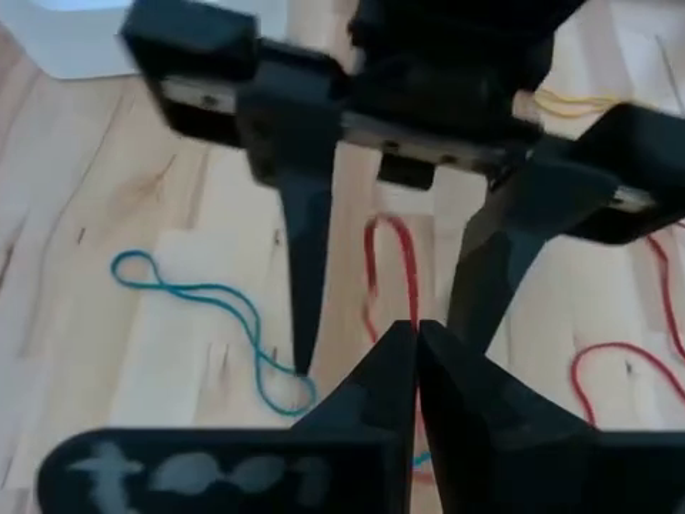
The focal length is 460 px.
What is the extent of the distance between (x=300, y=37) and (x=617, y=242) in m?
0.307

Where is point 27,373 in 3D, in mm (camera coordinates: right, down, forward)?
(-166, 62, 255)

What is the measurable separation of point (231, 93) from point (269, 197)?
16.6cm

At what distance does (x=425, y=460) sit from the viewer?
24.3 cm

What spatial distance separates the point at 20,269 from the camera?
0.923 ft

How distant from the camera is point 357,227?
305 millimetres

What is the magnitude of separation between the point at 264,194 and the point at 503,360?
0.185m

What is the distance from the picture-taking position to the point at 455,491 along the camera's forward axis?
7.5 cm

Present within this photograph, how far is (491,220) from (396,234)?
15.8cm

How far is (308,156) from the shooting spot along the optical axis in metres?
0.133

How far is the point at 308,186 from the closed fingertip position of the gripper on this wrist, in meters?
0.056

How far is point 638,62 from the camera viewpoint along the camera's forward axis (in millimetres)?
401

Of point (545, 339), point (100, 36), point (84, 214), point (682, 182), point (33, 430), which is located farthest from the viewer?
point (100, 36)

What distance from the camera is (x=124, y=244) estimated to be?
0.291 meters

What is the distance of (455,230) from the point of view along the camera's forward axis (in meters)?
0.308

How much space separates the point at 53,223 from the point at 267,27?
0.199m

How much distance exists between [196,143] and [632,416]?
0.329m

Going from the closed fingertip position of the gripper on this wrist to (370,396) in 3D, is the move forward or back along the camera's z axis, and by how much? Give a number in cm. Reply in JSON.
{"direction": "back", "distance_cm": 3.9}

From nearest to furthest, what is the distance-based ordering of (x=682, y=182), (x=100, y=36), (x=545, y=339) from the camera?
(x=682, y=182) → (x=545, y=339) → (x=100, y=36)

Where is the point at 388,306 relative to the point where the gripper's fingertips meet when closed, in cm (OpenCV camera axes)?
(1.0, 1.0, 17.3)

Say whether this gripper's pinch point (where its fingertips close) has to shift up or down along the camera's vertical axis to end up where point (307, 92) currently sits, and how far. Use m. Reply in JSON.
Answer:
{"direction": "up", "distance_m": 0.067}

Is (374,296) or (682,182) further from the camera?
(374,296)

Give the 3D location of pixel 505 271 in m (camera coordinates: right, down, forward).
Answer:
(0.049, 0.004, 0.135)

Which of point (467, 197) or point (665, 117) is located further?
point (467, 197)

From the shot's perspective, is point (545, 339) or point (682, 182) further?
point (545, 339)

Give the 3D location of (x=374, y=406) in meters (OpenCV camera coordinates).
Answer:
(0.005, 0.021, 0.066)

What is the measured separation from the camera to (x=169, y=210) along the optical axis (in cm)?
30.4
